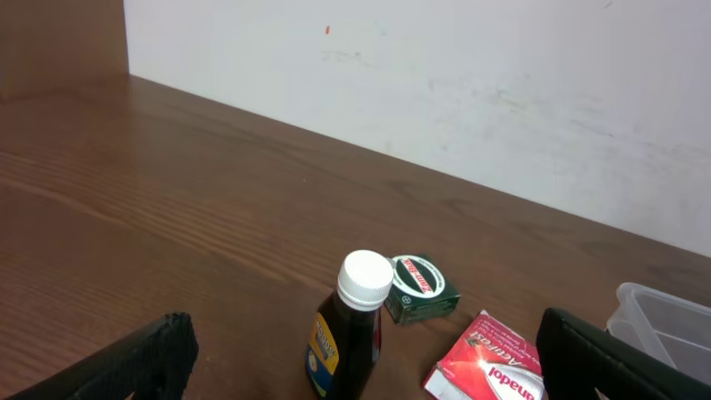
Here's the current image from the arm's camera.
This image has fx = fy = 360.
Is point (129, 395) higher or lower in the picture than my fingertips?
lower
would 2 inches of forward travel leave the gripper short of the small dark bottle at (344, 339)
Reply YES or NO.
YES
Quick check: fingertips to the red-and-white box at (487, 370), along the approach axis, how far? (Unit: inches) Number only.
4.2
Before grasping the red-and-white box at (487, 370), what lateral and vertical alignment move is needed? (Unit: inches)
right 3.6, down 5.8
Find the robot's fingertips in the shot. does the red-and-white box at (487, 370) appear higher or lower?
lower
